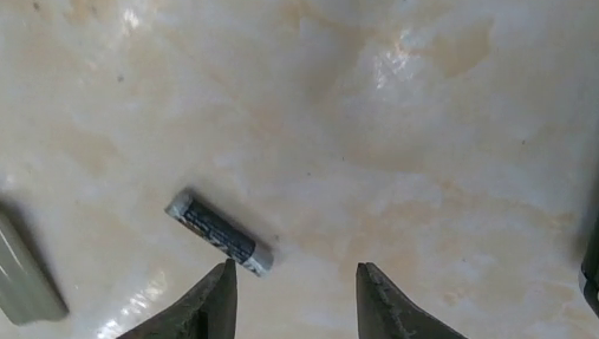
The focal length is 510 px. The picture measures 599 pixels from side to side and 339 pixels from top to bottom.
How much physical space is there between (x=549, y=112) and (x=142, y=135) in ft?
0.444

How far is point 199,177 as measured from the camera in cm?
17.9

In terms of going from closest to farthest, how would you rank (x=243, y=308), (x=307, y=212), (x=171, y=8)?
(x=171, y=8)
(x=307, y=212)
(x=243, y=308)

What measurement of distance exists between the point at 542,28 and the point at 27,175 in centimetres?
17.6

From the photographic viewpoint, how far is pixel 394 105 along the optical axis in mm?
168

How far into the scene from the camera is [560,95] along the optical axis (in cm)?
16.5

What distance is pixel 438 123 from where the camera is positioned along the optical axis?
17.0 cm

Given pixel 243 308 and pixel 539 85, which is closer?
pixel 539 85

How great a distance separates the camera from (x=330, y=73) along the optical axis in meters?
0.163

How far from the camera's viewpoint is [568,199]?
0.183 meters

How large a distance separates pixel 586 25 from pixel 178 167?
0.452 feet

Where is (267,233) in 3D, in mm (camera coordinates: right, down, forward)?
(-12, 24, 189)

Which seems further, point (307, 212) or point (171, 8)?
point (307, 212)

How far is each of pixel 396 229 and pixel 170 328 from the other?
113 mm

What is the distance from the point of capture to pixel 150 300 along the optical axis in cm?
20.3

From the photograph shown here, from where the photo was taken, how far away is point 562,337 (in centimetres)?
21.3

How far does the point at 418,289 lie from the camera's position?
0.660 ft

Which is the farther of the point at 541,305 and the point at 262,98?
the point at 541,305

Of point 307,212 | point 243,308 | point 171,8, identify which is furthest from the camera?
point 243,308

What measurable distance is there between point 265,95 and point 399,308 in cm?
8.7

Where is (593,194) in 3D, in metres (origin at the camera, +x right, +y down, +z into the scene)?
(0.107, 0.009, 0.182)

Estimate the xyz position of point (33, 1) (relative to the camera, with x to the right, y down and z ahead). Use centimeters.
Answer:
(-7.8, -4.9, 15.4)

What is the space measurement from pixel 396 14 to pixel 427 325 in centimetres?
9.6
